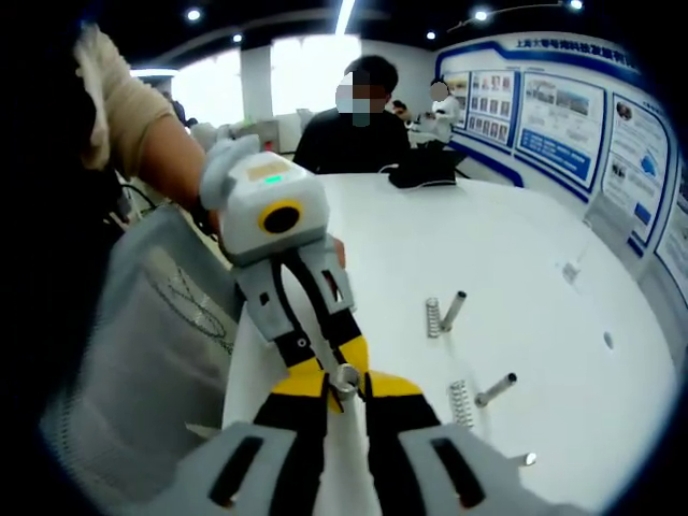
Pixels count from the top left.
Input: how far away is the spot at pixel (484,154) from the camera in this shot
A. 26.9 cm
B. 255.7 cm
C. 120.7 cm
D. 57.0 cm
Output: B. 255.7 cm
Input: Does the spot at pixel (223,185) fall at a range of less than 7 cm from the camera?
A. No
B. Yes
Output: A. No
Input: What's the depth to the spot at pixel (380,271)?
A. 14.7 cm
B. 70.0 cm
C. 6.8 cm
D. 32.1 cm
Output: D. 32.1 cm
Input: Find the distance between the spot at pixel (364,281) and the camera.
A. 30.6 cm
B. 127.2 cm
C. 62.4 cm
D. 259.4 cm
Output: A. 30.6 cm
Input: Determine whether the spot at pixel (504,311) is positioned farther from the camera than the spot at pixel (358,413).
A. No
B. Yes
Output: B. Yes
